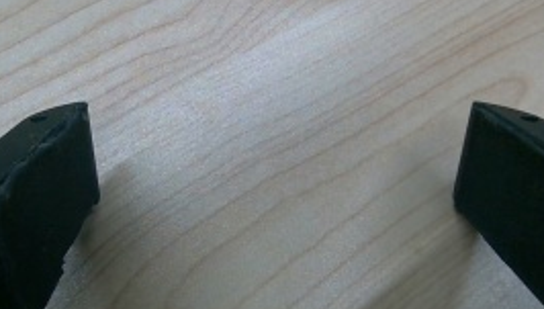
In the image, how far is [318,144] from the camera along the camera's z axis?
0.354 feet

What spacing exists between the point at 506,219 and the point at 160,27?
9.2 cm

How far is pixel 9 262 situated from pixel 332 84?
3.23 inches

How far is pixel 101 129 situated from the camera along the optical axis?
0.106 m

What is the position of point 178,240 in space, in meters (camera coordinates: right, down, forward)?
(-0.021, 0.019, 0.098)

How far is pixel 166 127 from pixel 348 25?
0.186ft

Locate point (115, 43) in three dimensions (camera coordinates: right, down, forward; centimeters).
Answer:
(-4.2, -2.9, 11.5)

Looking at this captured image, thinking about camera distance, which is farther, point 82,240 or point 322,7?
point 322,7

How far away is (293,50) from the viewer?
0.385 ft

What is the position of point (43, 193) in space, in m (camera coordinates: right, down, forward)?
(-0.037, 0.006, 0.070)

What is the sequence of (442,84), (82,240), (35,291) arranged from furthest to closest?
(442,84) → (82,240) → (35,291)

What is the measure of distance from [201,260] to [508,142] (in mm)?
64

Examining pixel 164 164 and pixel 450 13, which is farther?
pixel 450 13

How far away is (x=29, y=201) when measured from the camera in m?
0.066

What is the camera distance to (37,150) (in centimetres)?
7.0

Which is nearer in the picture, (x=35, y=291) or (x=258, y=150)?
(x=35, y=291)

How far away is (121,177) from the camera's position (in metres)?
0.102

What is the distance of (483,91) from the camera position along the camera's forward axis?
116mm

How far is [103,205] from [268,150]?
0.040 meters

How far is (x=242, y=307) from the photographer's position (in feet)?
0.306

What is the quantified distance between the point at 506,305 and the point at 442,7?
7.9 centimetres

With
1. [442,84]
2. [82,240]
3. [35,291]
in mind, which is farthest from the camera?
[442,84]

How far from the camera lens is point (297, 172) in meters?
0.105
